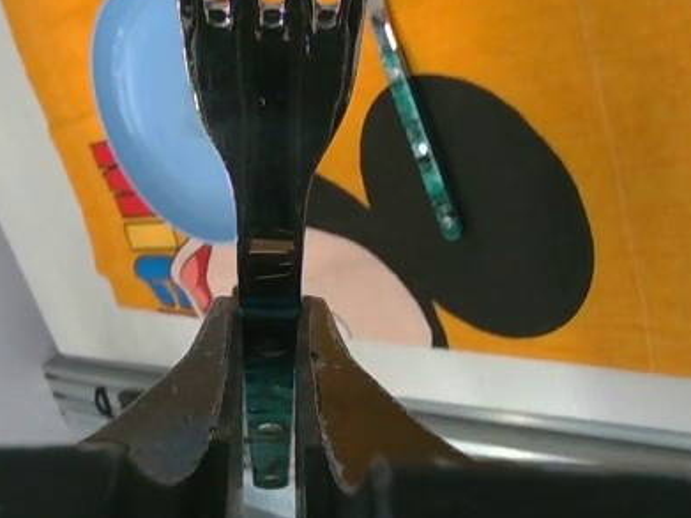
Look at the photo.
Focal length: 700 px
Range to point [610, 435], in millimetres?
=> Around 419 millimetres.
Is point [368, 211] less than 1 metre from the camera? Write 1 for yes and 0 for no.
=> 1
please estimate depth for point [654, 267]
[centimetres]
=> It's 35.2 centimetres away.
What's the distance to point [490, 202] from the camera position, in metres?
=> Maybe 0.391 metres.
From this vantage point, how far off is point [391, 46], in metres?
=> The camera is 0.376 metres from point [391, 46].
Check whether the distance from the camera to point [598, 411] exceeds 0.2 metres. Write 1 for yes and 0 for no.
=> 1
